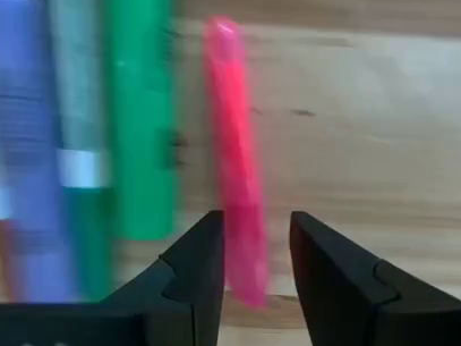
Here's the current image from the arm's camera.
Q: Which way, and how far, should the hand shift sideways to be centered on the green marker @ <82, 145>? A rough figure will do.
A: left 56 mm
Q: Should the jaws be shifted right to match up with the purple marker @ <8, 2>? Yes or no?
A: no
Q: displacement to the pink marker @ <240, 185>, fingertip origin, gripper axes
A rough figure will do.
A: left 6 mm; up 10 mm; forward 12 mm
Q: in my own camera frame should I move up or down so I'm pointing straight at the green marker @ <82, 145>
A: up
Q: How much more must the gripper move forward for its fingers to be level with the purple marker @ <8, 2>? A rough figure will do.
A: 16 mm
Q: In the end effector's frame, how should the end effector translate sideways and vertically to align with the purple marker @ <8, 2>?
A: left 73 mm; up 64 mm
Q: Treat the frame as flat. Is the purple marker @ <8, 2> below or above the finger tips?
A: above
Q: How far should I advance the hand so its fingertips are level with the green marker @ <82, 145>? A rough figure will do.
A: 12 mm
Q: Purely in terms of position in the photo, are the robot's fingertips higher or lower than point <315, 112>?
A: lower
